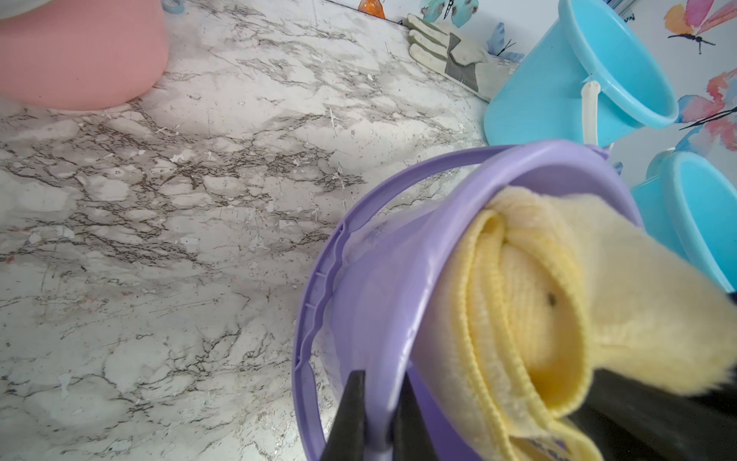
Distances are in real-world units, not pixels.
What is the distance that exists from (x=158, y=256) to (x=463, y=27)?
670 millimetres

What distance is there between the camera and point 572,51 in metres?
0.314

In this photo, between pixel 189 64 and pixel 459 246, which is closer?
pixel 459 246

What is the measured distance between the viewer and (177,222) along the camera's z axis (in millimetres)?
244

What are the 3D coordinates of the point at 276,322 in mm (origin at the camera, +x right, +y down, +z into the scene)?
(-92, 79, 249)

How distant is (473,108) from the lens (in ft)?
1.607

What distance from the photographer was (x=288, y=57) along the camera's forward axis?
359 millimetres

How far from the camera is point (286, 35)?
37.1 cm

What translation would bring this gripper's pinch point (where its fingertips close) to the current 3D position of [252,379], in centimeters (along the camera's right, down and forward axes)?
(-10.6, 6.9, 13.3)

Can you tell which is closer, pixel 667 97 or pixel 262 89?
pixel 262 89

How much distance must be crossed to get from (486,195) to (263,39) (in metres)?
0.405

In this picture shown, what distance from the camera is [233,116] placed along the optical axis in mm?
300

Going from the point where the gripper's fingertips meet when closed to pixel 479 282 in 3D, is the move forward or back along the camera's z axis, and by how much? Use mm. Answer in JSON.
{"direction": "back", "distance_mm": 20}

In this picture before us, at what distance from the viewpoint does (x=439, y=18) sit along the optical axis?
1.717 ft

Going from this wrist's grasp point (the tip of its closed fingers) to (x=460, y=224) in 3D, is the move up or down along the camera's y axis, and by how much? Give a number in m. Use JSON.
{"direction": "up", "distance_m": 0.053}

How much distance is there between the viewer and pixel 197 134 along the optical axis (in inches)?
10.96

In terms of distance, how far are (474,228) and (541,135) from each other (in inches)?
16.08

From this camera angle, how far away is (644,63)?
39.0 cm

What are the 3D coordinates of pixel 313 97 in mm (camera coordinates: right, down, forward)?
(-80, -176, 353)

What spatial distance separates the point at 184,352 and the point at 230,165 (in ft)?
0.573

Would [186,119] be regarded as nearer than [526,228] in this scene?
No

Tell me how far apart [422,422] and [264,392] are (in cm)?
20.7

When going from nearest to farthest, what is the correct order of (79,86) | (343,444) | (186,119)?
1. (343,444)
2. (79,86)
3. (186,119)

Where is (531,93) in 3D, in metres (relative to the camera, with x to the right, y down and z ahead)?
(0.232, -0.193, 0.375)

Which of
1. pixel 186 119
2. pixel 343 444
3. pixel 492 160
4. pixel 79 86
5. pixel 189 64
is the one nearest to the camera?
pixel 343 444

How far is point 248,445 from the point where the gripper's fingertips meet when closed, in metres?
0.192

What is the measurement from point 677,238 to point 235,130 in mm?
477
